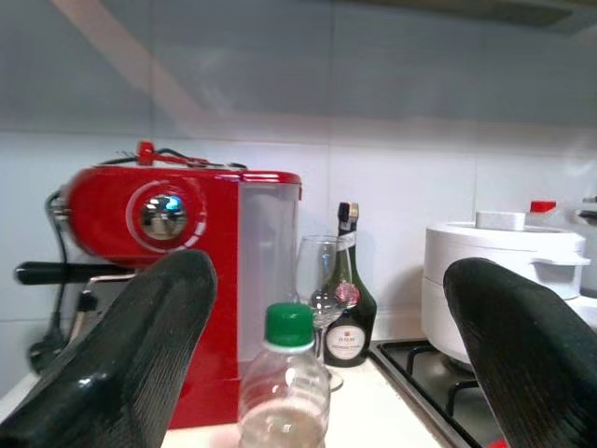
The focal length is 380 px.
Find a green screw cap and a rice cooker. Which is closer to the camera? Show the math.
Green screw cap: at (289, 321), depth ≈ 22.7 cm
Rice cooker: at (544, 254), depth ≈ 42.2 cm
Compare the depths: 22.7 < 42.2
Closer: green screw cap
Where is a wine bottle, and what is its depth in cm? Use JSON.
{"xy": [347, 338], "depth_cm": 53.3}
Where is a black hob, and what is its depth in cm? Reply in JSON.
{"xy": [442, 387], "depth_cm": 46.0}
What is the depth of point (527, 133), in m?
0.772
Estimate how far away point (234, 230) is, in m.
0.391
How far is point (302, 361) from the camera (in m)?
0.232
